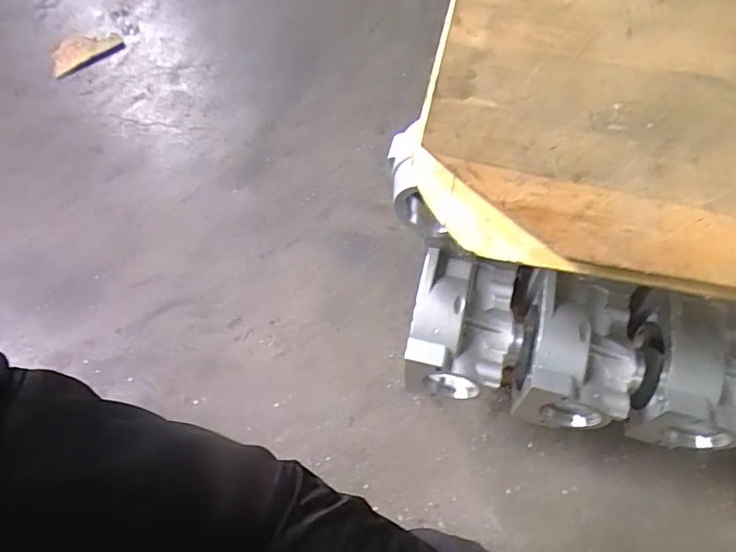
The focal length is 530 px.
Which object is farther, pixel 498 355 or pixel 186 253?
pixel 186 253

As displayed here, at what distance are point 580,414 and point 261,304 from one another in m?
0.62

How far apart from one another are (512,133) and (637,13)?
0.27 metres

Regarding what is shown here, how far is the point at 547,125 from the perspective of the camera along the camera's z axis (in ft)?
1.94

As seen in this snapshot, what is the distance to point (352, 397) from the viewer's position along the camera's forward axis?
953 mm

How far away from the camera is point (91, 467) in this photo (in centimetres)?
27.0

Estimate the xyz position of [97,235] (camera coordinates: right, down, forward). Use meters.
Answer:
(-0.602, -0.091, 1.178)

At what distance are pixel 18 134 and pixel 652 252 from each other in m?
1.54

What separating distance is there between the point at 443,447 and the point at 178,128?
3.295 ft

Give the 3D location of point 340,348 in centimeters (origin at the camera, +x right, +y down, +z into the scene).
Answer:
(-5.3, 13.7, 100.6)

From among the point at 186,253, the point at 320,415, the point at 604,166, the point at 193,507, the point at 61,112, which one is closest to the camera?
the point at 193,507

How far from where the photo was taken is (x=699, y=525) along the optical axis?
832 millimetres

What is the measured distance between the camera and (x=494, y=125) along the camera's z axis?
0.61m

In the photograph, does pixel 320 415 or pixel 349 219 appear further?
pixel 349 219

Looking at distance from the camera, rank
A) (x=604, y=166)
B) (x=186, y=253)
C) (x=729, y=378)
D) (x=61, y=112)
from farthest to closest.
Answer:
(x=61, y=112) → (x=186, y=253) → (x=729, y=378) → (x=604, y=166)

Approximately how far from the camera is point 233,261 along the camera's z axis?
1110 millimetres

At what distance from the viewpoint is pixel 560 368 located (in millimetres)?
666

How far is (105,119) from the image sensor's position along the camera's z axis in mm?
1400

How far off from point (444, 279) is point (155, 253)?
70.4 cm

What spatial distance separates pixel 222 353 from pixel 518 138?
2.267 feet

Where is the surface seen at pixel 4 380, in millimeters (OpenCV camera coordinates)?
(-167, 48, 243)

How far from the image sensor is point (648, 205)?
54.2cm

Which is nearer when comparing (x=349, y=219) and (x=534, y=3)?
(x=534, y=3)
